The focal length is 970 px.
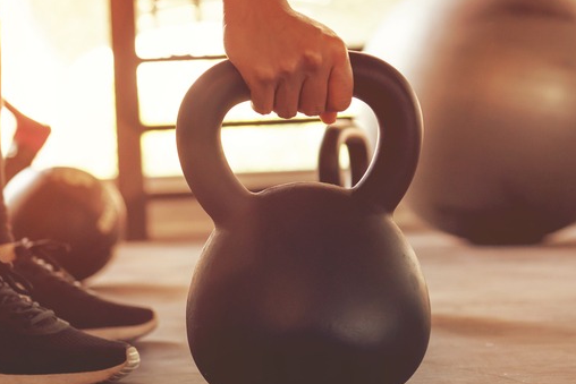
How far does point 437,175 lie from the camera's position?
2810 mm

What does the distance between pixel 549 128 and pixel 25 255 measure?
5.58 ft

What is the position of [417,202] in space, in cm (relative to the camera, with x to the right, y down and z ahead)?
(39, 3, 294)

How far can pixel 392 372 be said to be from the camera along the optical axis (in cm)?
104

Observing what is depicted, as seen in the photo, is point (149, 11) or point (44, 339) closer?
point (44, 339)

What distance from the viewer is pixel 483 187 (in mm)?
2794

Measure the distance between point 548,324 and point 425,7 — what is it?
4.94 feet

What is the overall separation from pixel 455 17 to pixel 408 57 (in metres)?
0.17

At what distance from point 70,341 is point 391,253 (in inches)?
17.9

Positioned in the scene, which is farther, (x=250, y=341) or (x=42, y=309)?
(x=42, y=309)

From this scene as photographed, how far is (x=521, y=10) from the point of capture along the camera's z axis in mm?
2831

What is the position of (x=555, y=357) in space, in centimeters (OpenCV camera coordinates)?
(39, 24, 142)

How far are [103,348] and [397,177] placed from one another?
0.46 m

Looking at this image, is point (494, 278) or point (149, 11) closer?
point (494, 278)

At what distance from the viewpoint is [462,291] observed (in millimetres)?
2193

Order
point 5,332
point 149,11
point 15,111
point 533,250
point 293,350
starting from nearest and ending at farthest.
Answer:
point 293,350, point 5,332, point 15,111, point 533,250, point 149,11

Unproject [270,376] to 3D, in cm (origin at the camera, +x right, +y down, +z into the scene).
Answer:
(-2, 19, 101)

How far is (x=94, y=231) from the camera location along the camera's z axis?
235 centimetres

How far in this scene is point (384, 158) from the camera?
1.06 meters

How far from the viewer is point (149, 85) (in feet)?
16.0

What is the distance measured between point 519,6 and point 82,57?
6.56 meters

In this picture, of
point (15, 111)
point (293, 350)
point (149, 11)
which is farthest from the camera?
point (149, 11)

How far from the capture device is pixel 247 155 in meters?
8.29
